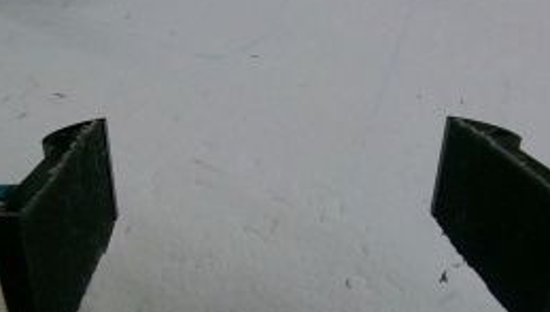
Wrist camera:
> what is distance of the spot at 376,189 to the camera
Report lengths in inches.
8.1
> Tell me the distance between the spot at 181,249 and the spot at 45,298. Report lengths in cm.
10.0
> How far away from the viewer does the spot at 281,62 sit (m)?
0.252
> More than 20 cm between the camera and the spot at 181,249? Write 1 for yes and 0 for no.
0
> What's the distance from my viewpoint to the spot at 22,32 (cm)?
24.1
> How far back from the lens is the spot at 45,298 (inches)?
2.9
